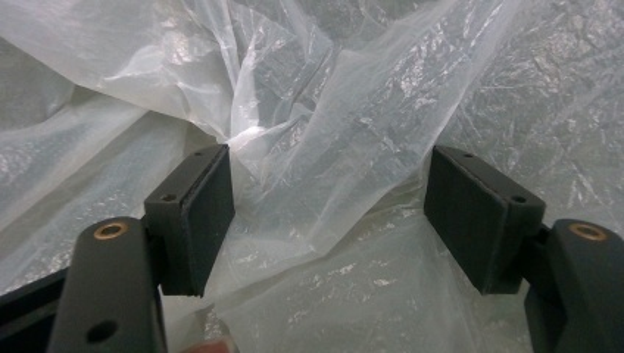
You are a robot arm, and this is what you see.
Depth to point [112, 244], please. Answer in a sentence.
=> The distance between the lens and point [112, 244] is 6.8 cm.
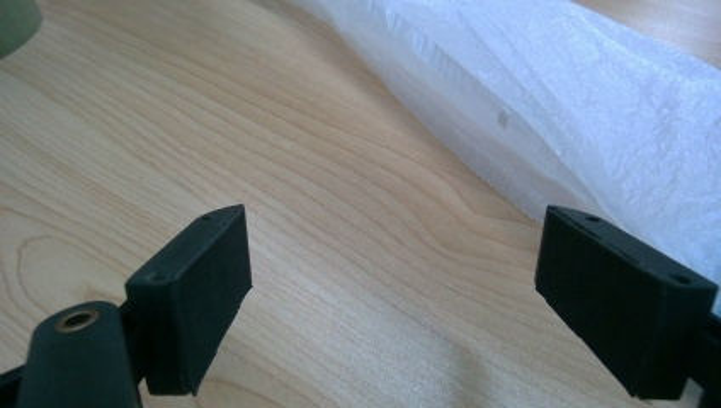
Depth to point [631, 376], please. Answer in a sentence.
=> The distance between the lens and point [631, 376] is 7.0 cm.
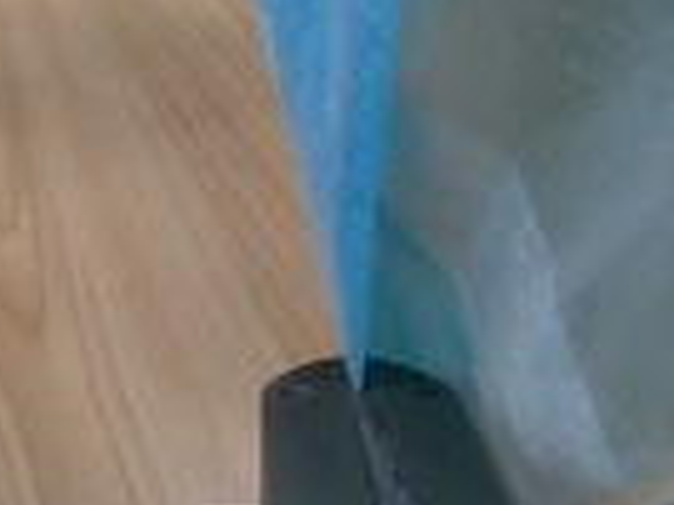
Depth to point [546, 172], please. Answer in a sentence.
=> The distance between the lens and point [546, 172] is 10.6 cm.
